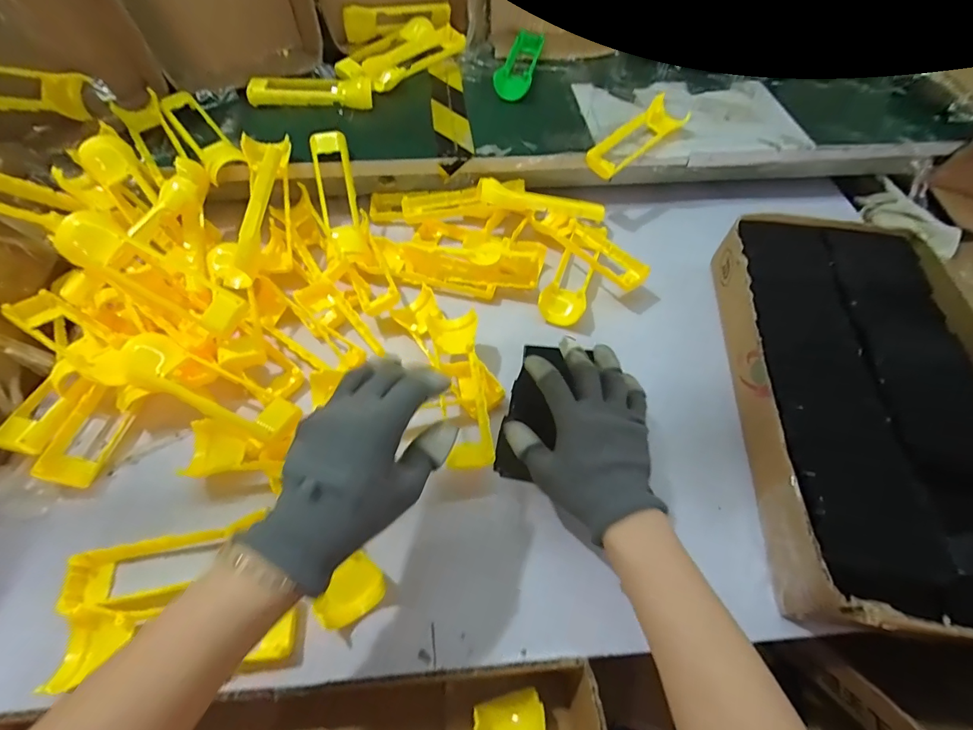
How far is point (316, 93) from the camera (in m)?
0.605
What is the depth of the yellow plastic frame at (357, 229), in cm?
53.8
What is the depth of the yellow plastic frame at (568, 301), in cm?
54.8
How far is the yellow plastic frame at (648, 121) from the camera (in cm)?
58.7
